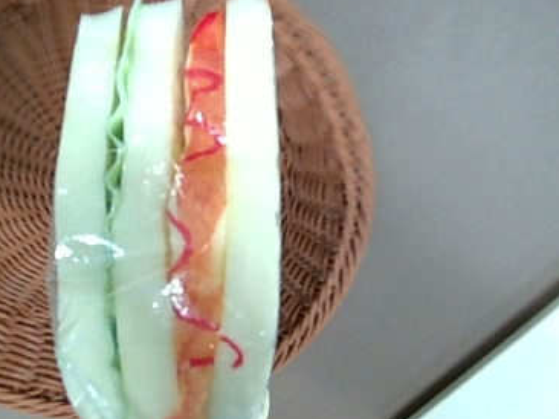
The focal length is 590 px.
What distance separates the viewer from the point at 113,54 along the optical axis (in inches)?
5.64

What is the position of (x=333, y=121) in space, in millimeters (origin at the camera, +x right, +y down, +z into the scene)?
(27, -44, 299)

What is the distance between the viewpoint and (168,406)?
0.388 feet

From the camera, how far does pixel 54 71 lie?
12.27 inches

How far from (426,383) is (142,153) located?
1.299 ft

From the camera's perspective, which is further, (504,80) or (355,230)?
(504,80)

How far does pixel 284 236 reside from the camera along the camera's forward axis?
0.37 m

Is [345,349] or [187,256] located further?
[345,349]

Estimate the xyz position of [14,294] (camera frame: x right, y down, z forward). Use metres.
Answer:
(-0.170, 0.054, 0.368)

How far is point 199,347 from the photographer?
0.12m

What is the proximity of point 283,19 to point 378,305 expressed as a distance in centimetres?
22.8

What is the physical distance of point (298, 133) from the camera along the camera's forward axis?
334mm

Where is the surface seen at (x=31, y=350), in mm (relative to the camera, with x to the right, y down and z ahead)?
(-159, 91, 368)

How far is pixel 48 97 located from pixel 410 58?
207 millimetres

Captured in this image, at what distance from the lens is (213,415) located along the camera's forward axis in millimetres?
120

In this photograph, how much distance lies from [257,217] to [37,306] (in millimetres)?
295

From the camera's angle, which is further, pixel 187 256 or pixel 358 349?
pixel 358 349

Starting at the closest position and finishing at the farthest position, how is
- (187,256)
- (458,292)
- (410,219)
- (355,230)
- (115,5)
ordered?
(187,256) < (115,5) < (355,230) < (410,219) < (458,292)

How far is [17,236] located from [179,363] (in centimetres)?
27.0

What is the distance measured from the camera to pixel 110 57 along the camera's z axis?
0.14 metres

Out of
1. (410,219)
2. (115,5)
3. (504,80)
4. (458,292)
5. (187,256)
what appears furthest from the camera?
(458,292)

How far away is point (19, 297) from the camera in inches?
14.53

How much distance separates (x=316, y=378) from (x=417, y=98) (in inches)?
8.67
